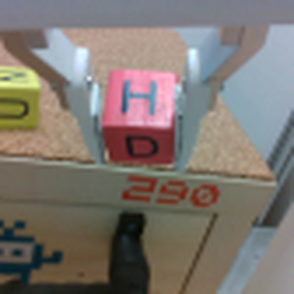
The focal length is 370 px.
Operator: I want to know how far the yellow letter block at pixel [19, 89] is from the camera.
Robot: Approximately 261 mm
